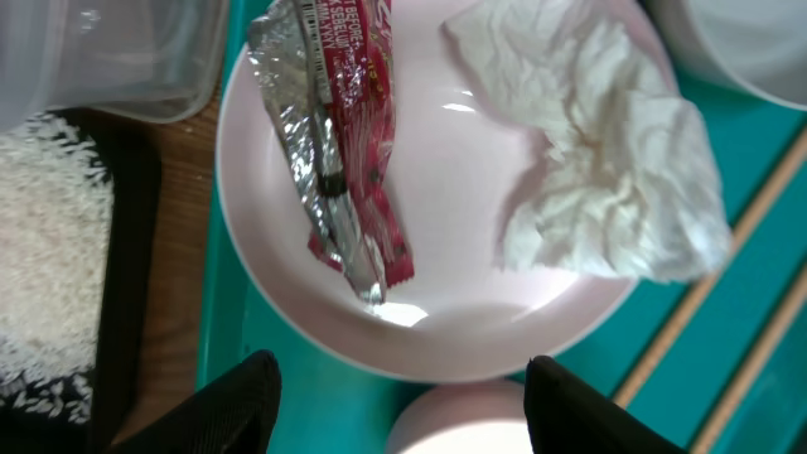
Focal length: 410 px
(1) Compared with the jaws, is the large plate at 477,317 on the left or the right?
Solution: It's right for the large plate at 477,317.
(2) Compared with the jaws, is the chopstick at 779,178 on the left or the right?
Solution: It's right for the chopstick at 779,178.
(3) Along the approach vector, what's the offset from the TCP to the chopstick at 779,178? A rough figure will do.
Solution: That'd be 11 centimeters.
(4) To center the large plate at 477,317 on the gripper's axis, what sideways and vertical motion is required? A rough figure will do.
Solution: The gripper should go 4 centimeters right and 6 centimeters down.
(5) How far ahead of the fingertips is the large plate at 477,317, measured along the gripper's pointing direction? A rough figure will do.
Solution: Still 9 centimeters.
